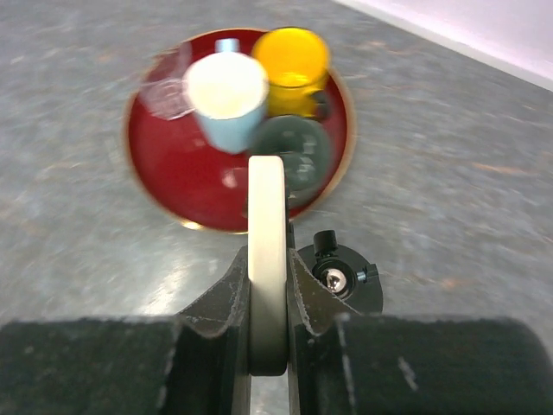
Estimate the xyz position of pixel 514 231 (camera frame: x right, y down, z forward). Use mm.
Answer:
(309, 30, 432)

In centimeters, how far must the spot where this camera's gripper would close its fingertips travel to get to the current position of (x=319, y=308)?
6.8

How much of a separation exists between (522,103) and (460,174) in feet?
0.508

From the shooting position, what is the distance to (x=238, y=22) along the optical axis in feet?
1.706

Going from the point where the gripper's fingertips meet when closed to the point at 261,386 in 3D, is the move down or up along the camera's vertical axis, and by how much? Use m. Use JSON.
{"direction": "down", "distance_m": 0.181}

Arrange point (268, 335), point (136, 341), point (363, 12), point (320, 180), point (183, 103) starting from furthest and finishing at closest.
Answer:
point (363, 12), point (183, 103), point (320, 180), point (268, 335), point (136, 341)

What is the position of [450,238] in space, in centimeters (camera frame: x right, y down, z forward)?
(22.4, 3.8, 42.8)

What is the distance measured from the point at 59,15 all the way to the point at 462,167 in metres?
0.643

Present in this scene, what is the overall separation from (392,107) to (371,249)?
0.684 feet

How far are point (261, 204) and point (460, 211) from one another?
1.346ft

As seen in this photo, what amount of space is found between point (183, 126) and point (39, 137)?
201 millimetres

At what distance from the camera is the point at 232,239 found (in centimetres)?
42.6

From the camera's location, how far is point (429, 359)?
1.24 inches

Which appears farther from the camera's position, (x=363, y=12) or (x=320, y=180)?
(x=363, y=12)

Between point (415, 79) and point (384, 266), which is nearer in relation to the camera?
point (384, 266)

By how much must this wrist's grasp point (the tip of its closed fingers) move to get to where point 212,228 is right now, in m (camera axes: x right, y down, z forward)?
(-0.073, 0.004, 0.257)

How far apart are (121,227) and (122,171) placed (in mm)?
77

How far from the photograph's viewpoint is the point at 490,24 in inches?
19.05

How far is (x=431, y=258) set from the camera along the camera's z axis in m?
0.421

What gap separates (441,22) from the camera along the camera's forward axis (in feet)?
1.683

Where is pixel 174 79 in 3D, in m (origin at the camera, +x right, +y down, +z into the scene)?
(-0.138, -0.175, 0.459)

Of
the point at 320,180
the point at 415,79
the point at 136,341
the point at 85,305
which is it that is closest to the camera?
the point at 136,341

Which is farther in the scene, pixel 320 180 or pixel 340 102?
pixel 340 102

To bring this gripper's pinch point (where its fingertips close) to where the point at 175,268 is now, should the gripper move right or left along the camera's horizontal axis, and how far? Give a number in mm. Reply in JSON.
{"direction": "left", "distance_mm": 120}

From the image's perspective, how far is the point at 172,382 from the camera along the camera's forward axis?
3.7 centimetres

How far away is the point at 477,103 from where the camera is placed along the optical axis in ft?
1.587

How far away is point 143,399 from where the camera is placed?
0.099 ft
